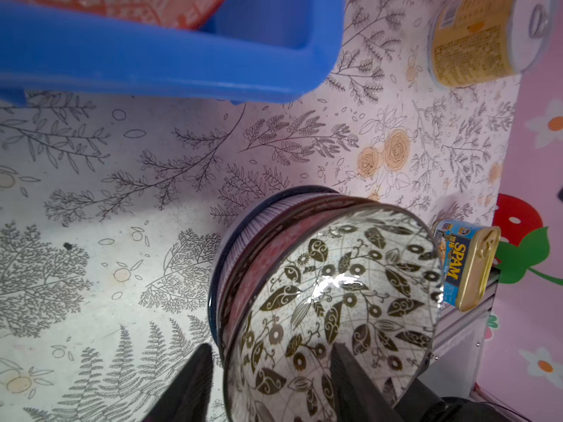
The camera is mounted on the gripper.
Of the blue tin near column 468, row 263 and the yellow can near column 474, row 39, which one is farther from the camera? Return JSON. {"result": "blue tin"}
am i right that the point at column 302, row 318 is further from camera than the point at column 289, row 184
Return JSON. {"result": false}
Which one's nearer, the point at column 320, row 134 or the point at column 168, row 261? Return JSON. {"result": "point at column 168, row 261"}
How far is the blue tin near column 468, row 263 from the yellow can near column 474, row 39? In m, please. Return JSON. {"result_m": 0.210}
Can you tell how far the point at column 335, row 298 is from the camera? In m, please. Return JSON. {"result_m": 0.156}
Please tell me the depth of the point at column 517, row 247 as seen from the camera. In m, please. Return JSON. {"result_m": 0.428}
